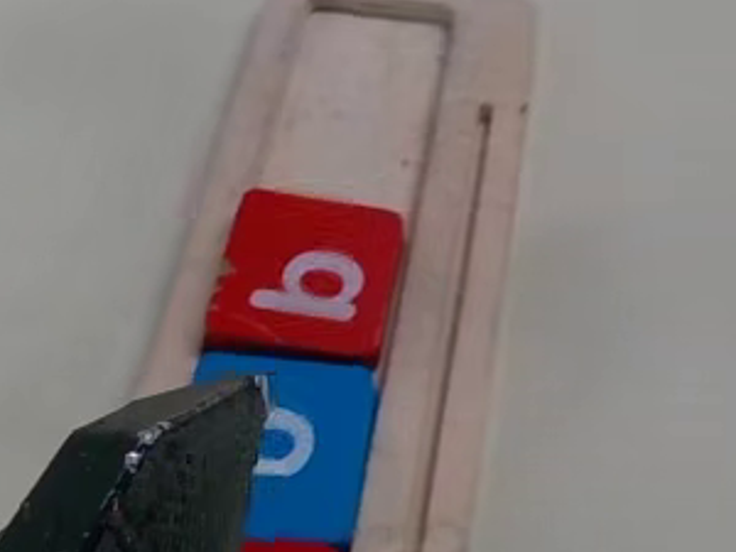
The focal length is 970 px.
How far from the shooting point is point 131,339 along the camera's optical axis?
0.592 ft

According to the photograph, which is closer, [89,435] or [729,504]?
[89,435]

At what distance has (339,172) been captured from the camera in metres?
0.196

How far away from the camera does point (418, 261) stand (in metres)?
0.182

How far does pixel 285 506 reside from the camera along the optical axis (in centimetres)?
15.5

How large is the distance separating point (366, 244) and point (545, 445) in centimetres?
4.9

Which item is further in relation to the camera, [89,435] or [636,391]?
[636,391]

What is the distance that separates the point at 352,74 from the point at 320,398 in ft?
0.253

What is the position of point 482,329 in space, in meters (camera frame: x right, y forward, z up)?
(0.021, 0.175, -0.010)

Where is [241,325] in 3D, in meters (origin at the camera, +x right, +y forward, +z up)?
(-0.021, 0.172, -0.009)

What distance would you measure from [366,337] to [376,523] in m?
0.032

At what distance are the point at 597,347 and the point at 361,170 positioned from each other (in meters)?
0.059

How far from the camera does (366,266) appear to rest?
0.177 metres

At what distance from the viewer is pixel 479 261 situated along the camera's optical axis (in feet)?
0.597

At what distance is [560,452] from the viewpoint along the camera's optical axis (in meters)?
0.164

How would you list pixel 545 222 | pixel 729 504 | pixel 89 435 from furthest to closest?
1. pixel 545 222
2. pixel 729 504
3. pixel 89 435

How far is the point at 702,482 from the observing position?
6.24 inches

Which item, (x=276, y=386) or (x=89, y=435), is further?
(x=276, y=386)

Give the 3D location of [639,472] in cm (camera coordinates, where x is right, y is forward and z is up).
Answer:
(4.6, 16.1, -3.4)

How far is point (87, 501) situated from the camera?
7.2cm

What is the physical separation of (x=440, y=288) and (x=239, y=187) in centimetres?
4.5

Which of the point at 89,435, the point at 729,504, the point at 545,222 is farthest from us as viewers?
the point at 545,222

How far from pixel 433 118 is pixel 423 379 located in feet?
0.197
